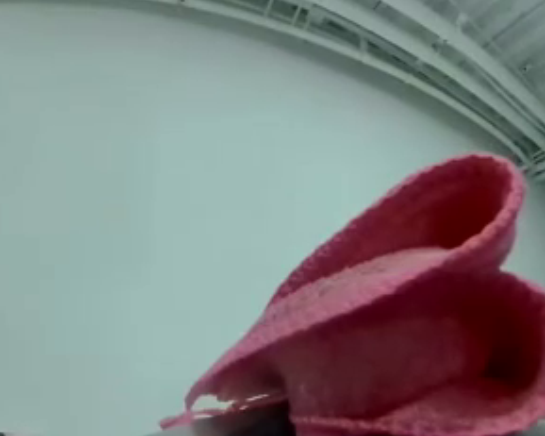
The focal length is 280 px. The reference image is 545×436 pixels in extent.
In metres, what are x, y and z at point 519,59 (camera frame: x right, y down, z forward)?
(1.598, -1.193, 1.405)

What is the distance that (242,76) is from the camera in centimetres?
133.5

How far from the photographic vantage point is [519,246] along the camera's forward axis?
5.303 feet

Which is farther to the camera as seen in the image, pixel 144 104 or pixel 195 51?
pixel 195 51

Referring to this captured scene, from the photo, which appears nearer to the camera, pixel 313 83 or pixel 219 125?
pixel 219 125

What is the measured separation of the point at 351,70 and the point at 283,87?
50.2cm

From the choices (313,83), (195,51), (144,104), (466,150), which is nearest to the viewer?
(144,104)

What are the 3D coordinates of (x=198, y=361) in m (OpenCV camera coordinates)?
(-0.263, 0.468, 0.891)

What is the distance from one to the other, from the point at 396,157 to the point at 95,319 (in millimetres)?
1544

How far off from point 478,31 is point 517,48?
32.1 centimetres

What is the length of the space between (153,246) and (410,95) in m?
1.735

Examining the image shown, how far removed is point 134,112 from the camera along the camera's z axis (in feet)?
3.698

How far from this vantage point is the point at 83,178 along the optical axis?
3.253 feet

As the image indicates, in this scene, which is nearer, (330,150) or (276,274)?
(276,274)

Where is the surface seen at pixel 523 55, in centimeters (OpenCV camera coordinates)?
(159.9, -120.6, 136.6)

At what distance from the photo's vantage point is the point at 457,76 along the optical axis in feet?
4.487

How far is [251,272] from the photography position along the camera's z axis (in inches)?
41.21

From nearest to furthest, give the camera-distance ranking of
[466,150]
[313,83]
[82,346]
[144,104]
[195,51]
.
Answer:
[82,346], [144,104], [195,51], [313,83], [466,150]

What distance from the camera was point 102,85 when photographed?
3.690 ft

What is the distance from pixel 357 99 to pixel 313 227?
0.841 m

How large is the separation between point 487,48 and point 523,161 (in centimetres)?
113.5

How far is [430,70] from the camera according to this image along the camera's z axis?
1.560 meters

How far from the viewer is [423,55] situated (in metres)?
1.316
